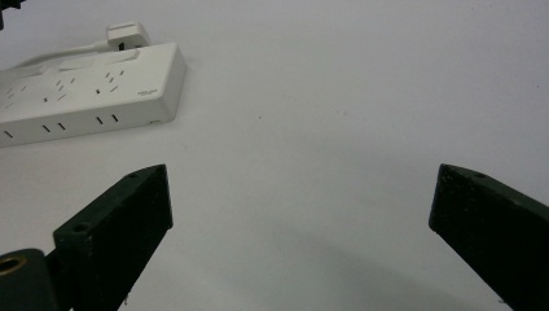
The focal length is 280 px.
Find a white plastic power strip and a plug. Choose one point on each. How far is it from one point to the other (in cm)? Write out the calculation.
White plastic power strip: pixel (112, 91), depth ≈ 22.0 cm
Plug: pixel (126, 35), depth ≈ 27.2 cm
Gap across the image ≈ 6.9 cm
Depth gap = 27.2 - 22.0 = 5.2 cm
Straight-line distance = √(gap across the image² + depth gap²) = √(6.9² + 5.2²) = 8.6 cm
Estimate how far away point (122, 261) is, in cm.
6.9
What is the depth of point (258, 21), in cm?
32.4
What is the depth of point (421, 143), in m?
0.177
